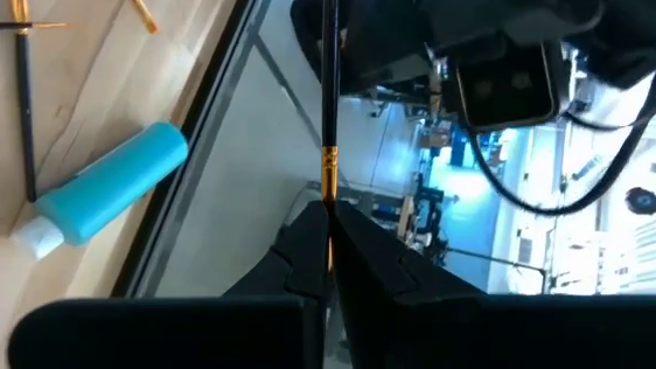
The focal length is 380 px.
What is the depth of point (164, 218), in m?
0.423
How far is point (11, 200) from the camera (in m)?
0.288
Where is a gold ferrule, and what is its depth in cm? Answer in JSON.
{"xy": [329, 153], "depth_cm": 10.6}
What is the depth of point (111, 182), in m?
0.320
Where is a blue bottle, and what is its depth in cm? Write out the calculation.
Position in the image: (81, 206)
Endpoints: (25, 244), (185, 140)
Apparent size = √((185 - 25)² + (244 - 140)²) = 191 px
True size ≈ 16.0 cm
Distance = focal length · true size / apparent size = 380 · 16.0 / 191 = 31.8 cm
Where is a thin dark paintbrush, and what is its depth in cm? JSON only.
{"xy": [147, 19], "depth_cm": 37.4}
